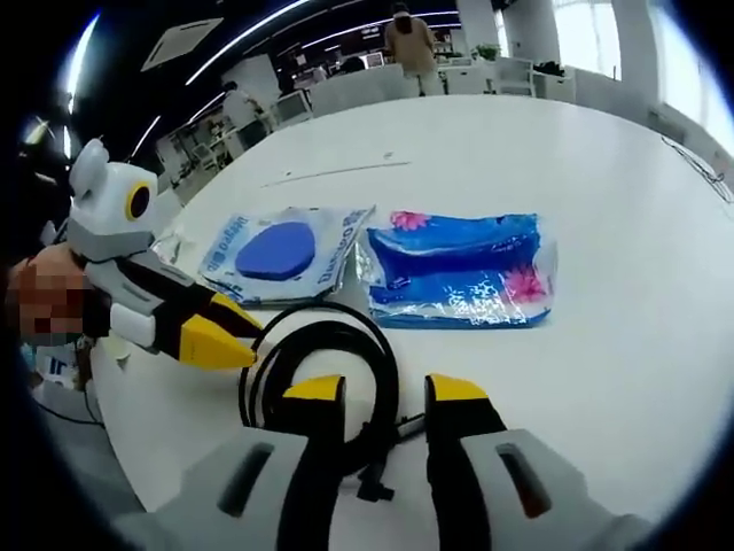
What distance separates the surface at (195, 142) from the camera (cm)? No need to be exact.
341
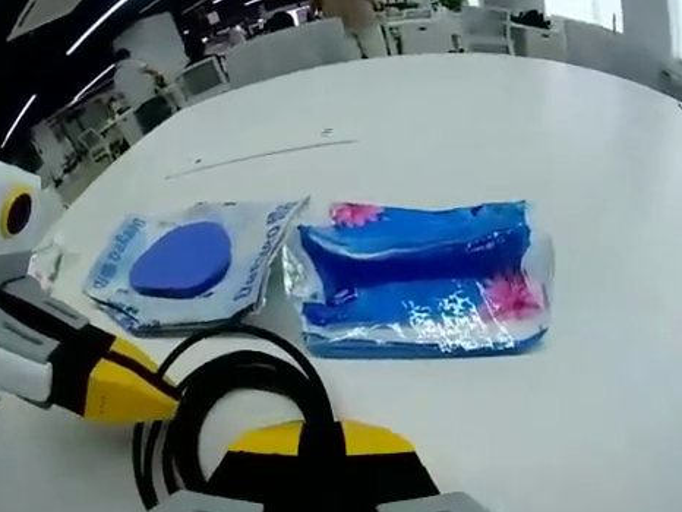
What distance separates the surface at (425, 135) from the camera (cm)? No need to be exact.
31
